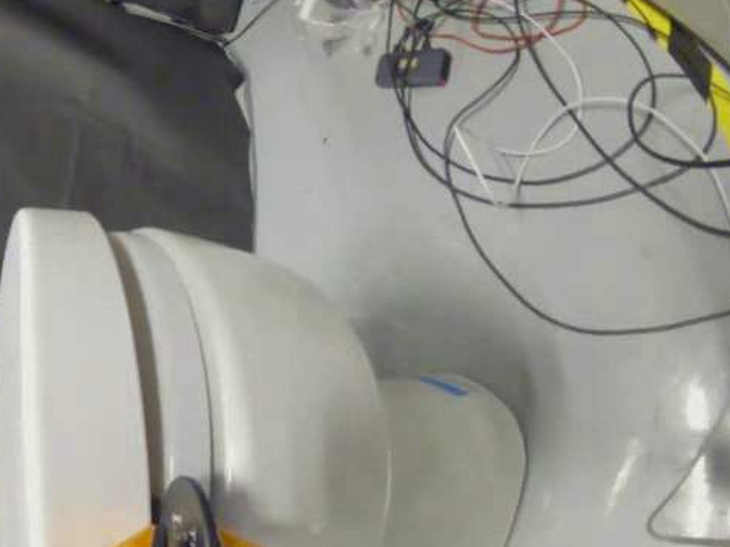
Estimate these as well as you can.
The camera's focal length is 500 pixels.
### Taking depth into account, what's the distance between the spot at (459, 167) and the glossy pale grey floor located at (359, 230)? Use inches. Just the number.
7.0

### the camera and the glossy pale grey floor located at (359, 230) less than 50 inches apart? True or false?
true

### Tell me how far into the scene the spot at (508, 348) sits, measured from the camera. Use inches. Just the number.
18.3

### what is distance of the spot at (75, 124) to the camera
Use inches. Just the number.
28.5

### Along the viewing direction, how far away is the spot at (94, 377)? Use inches. Just the number.
4.7

### Compare the depth of the spot at (324, 406) and the spot at (459, 167); which is closer to the camera?
spot at (324, 406)

### distance camera the spot at (65, 19)
Use inches. Just the number.
30.2

